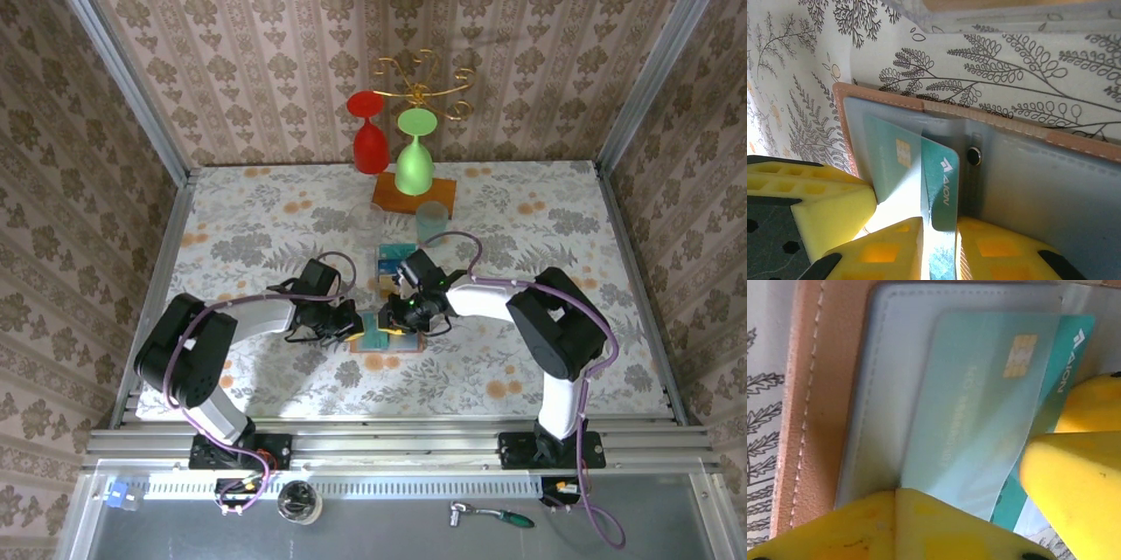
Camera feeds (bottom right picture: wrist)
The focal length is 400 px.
[request] does the gripper's pointing line pass within 0.016 metres of the light teal credit card seen at (968,405)
A) Yes
B) No
[reply] B
[request] Please give the horizontal and the vertical move that line up the jaws with the darker teal credit card seen at (1065,364).
A) 0.052 metres to the right, 0.019 metres up
B) 0.052 metres to the left, 0.019 metres up
[reply] A
[request] Along the line the hand is pointing, how far ahead of the fingertips does the light teal credit card seen at (968,405) lie in metres?
[reply] 0.014 metres
